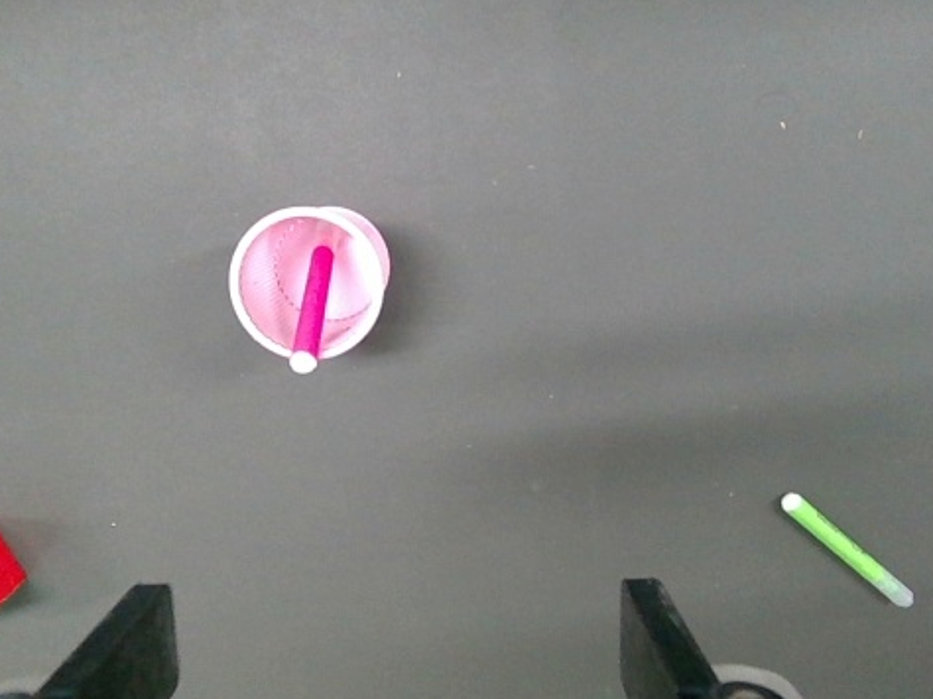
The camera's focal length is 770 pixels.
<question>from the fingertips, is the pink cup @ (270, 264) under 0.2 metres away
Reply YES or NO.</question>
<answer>NO</answer>
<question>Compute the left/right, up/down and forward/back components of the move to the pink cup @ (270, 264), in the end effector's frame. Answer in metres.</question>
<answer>Measured from the fingertips in the gripper frame, the pink cup @ (270, 264) lies 0.111 metres left, 0.084 metres up and 0.359 metres forward.</answer>
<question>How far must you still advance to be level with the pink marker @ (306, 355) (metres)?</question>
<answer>0.273 metres.</answer>
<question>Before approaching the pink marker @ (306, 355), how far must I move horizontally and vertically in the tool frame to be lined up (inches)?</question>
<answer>The gripper should go 2.8 inches left and 1.2 inches up.</answer>
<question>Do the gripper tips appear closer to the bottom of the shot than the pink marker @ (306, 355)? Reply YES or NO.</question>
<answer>YES.</answer>
